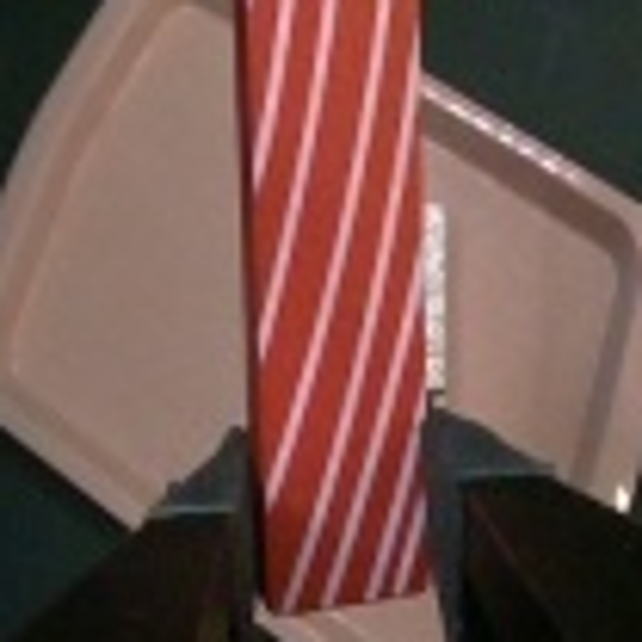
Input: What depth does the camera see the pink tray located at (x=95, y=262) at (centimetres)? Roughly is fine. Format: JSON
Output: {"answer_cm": 34}
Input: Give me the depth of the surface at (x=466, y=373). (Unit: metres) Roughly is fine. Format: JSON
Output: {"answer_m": 0.32}
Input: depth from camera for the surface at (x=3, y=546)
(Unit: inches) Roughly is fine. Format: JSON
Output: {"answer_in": 13}
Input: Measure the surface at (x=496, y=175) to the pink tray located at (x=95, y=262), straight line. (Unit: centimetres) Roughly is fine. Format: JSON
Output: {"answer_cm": 14}
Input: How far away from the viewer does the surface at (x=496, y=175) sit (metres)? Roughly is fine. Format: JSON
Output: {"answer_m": 0.33}
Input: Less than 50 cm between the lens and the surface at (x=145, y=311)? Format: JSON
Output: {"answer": true}
